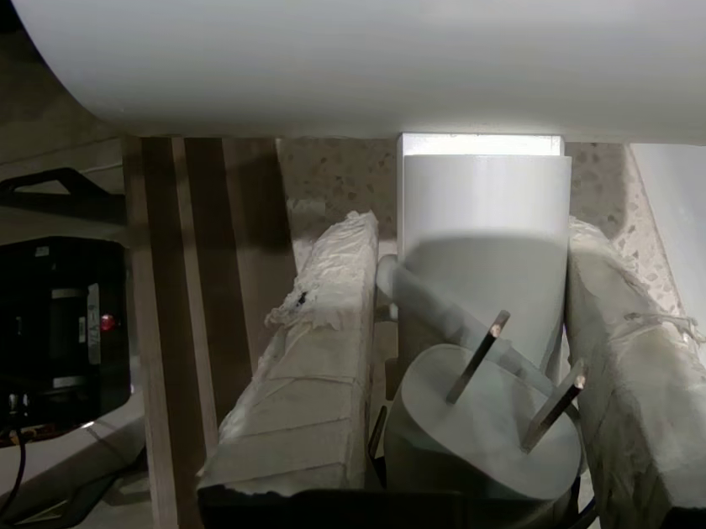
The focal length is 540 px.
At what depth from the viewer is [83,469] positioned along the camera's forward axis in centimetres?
84.5

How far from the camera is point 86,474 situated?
84.4cm

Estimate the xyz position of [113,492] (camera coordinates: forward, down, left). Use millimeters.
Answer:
(890, 355, 369)

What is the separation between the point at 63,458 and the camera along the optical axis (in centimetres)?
85.1

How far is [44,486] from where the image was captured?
85.1cm

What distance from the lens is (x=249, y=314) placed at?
76.8cm

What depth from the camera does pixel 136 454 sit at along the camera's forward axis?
840mm

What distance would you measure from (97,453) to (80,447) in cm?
2.7

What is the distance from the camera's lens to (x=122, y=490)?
2.949ft

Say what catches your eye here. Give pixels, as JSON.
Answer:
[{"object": "white plug", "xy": [482, 432]}]

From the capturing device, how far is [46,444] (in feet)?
2.818

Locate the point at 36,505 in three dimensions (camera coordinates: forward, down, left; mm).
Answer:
(848, 352, 458)
